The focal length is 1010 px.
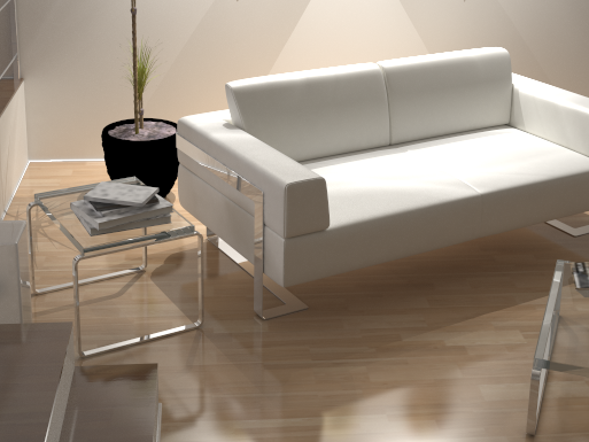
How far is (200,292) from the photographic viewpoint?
3.64 m

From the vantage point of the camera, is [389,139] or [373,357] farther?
[389,139]

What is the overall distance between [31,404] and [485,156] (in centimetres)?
227

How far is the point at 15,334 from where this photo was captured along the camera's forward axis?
3.01 metres

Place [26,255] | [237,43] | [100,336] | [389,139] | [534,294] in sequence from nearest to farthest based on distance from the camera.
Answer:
1. [26,255]
2. [100,336]
3. [534,294]
4. [389,139]
5. [237,43]

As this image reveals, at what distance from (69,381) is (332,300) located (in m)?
1.20

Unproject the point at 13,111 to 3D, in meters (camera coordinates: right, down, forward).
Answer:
(-1.35, -0.53, 4.81)

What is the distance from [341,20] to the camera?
5.12m

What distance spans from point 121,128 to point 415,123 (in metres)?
1.40

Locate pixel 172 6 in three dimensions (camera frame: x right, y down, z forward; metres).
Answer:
(-0.62, -1.09, 5.01)

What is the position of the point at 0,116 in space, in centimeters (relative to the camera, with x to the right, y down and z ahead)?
(-132, -47, 450)

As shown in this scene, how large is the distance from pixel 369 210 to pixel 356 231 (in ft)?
0.38

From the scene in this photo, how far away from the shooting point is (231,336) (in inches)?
143

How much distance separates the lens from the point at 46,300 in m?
3.86

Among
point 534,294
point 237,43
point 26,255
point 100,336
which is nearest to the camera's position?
point 26,255

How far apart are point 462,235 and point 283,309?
2.45ft

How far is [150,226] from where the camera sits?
3500 millimetres

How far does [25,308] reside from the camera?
3.34 m

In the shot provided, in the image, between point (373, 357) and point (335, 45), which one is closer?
point (373, 357)

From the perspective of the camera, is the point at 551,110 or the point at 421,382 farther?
the point at 551,110

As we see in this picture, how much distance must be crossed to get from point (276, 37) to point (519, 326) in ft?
6.99

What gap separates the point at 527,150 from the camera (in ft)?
14.2

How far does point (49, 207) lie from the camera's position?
144 inches
